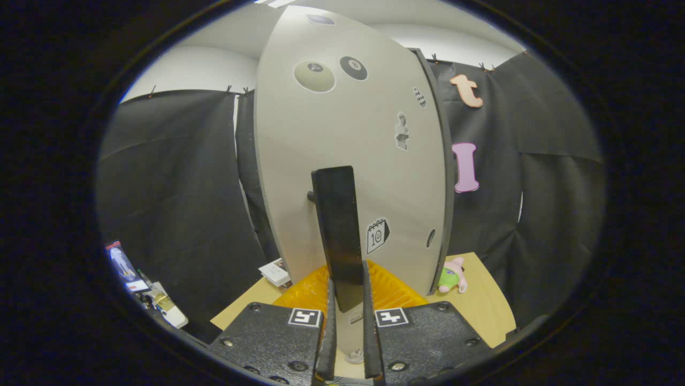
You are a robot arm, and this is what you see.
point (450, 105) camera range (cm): 23.4
